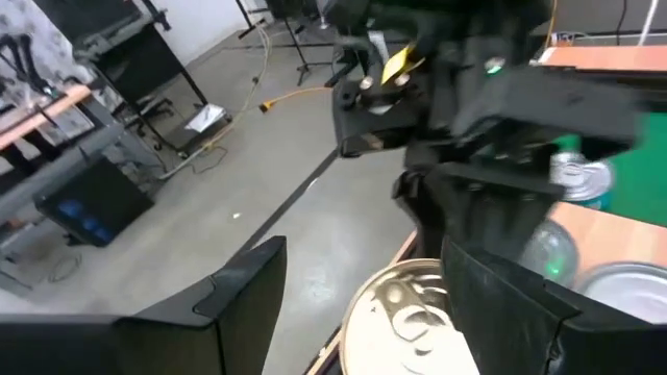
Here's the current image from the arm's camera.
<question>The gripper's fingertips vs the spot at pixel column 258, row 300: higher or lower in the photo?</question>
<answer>higher</answer>
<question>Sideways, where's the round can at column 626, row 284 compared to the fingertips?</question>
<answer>right: 18.7 centimetres</answer>
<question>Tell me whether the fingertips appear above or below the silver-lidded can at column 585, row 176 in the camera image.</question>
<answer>below</answer>
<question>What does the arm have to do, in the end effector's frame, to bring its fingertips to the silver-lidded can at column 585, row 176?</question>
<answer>right: 27.4 centimetres, down: 6.1 centimetres, forward: 27.1 centimetres</answer>
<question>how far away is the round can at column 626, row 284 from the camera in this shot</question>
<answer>22.7 centimetres</answer>
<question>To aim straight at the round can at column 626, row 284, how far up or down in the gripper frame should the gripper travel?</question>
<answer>down: 8.3 centimetres</answer>
